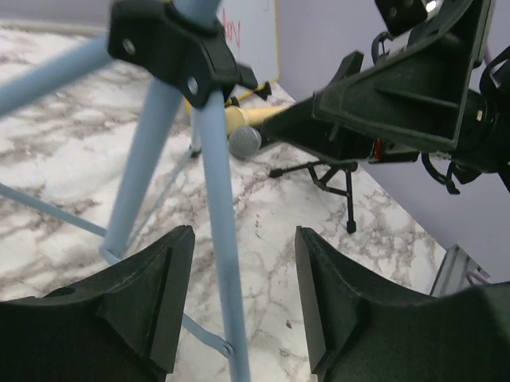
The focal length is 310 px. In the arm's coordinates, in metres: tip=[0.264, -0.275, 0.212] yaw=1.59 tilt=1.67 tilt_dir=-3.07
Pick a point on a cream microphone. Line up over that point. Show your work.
Cream microphone: at (237, 117)
Spot straight below the gripper: (223, 260)
Offset right in the image ≈ 0.044 m
Offset up in the image ≈ 0.365 m
Image right, in the arm's axes = (cos(yaw), sin(yaw)) = (cos(1.59), sin(1.59)) = (-0.019, 1.000)
Image up, in the arm's axes = (-sin(yaw), cos(yaw)) = (-1.000, -0.019)
Move = offset right × image right + offset up × image up = 0.044 × (-0.019, 1.000) + 0.365 × (-1.000, -0.019) = (-0.366, 0.037) m
Target = tip + move = (0.264, -0.275) + (-0.366, 0.037) = (-0.102, -0.238) m
Length of the move = √((-0.366)² + 0.037²) = 0.368 m
Lined up before the move (within 0.02 m)? 0.368 ≥ 0.02, so no
